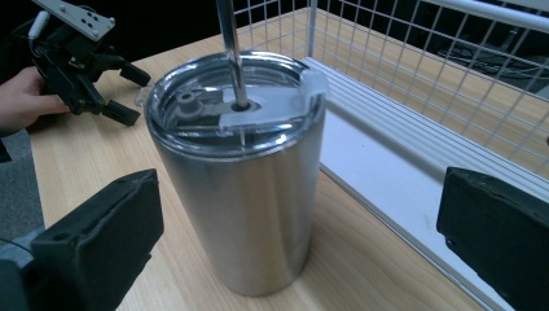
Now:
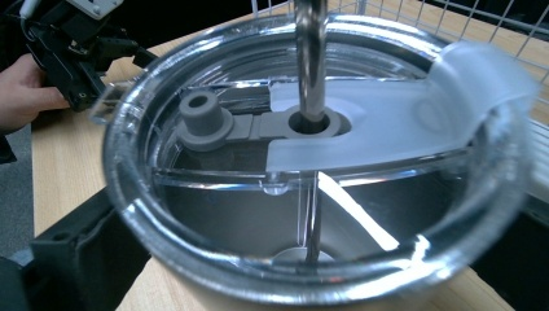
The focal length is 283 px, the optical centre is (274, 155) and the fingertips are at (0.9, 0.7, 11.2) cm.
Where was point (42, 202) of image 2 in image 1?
[46, 189]
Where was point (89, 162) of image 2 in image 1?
[85, 157]
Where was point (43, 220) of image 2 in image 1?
[49, 203]
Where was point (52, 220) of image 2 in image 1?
[57, 203]
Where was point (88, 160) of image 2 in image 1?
[84, 155]
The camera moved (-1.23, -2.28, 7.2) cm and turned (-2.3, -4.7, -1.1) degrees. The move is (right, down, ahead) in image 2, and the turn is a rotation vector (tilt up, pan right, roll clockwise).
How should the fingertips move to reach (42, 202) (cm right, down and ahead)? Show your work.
Same point in image 1: (46, 189)
Lens distortion: small
With the camera's turn undone = (46, 189) rotated by (2.3, 4.7, 1.1) degrees = (82, 172)
Disparity in x = 82 − 42 = 40 px
Pixels from centre = 82 − 274 = -192 px
Depth = (focal length × move right − pixels from centre × move ahead) / disparity = (283 × (-1.23) − (-192) × 7.2) / 40 = (-348.09 − (-1382.4)) / 40 = 1034.31 / 40 = 25.9 cm
Right of the camera ≈ -21.5 cm
Down from the camera ≈ 4.4 cm
Offset = (right, down, depth) − fingertips = (-21.5, 4.4, 25.9) − (0.9, 0.7, 11.2) = (-22.4, 3.7, 14.7) cm
Between the fingers? no
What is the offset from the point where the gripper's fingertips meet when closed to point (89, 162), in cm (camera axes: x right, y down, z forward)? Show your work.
Same point in image 1: (85, 157)
Lens distortion: small
With the camera's turn undone = (85, 157) rotated by (2.3, 4.7, 1.1) degrees = (117, 143)
Disparity in x = 117 − 89 = 28 px
Pixels from centre = 117 − 274 = -157 px
Depth = (focal length × move right − pixels from centre × move ahead) / disparity = (283 × (-1.23) − (-157) × 7.2) / 28 = (-348.09 − (-1130.4)) / 28 = 782.31 / 28 = 27.9 cm
Right of the camera ≈ -18.4 cm
Down from the camera ≈ 0.7 cm
Offset = (right, down, depth) − fingertips = (-18.4, 0.7, 27.9) − (0.9, 0.7, 11.2) = (-19.3, 0.0, 16.7) cm
Between the fingers? no
